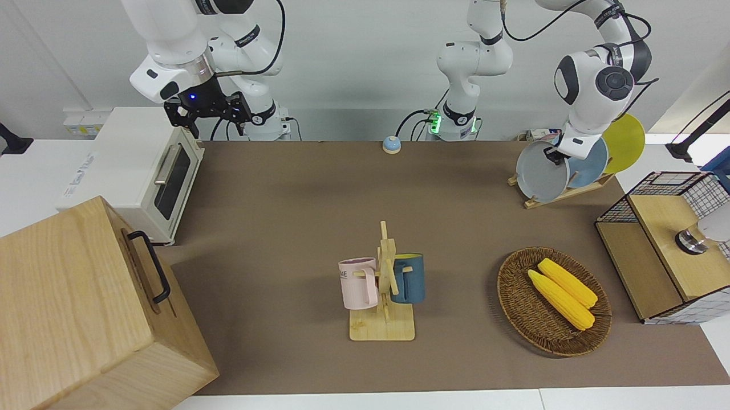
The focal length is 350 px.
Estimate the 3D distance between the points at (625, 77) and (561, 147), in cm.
18.7
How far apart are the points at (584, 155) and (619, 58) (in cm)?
21.2
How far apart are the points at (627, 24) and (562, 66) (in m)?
0.157
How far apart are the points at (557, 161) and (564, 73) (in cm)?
30.8
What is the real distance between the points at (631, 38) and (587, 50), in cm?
8.8
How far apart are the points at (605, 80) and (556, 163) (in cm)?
34.9
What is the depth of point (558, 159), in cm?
97.9
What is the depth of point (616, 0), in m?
0.770
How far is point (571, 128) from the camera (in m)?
0.822
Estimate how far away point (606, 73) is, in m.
0.699
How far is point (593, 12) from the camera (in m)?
0.804
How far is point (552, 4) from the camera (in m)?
0.818
